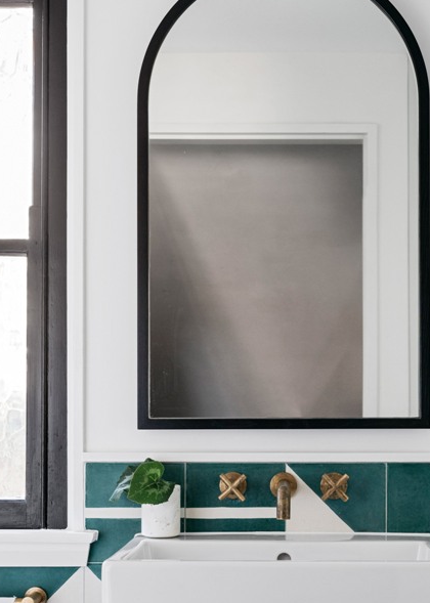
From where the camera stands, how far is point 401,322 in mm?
1699

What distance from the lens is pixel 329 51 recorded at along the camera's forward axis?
1.76 meters

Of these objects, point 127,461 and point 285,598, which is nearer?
point 285,598

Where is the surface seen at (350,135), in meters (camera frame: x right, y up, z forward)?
(0.28, 0.34, 1.74)

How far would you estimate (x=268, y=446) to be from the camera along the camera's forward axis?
1.68 meters

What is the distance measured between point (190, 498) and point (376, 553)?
1.29ft

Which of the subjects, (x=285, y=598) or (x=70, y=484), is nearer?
(x=285, y=598)

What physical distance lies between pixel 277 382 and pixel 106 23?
0.84m

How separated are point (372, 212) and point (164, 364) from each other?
539mm

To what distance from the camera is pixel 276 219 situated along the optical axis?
68.1 inches

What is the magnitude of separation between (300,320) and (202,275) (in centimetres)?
23

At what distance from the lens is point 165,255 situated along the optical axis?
173 cm

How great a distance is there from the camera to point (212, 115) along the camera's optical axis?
5.75 ft

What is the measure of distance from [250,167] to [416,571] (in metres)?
0.88

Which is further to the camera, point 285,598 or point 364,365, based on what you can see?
point 364,365

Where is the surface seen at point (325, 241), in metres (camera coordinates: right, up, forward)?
(0.23, 0.12, 1.72)

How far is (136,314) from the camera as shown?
1739 mm

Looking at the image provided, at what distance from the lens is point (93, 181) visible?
177cm

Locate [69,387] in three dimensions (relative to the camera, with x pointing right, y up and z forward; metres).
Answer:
(-0.31, -0.18, 1.73)

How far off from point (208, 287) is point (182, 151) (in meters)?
0.29

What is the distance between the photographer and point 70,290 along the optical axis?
1746 mm
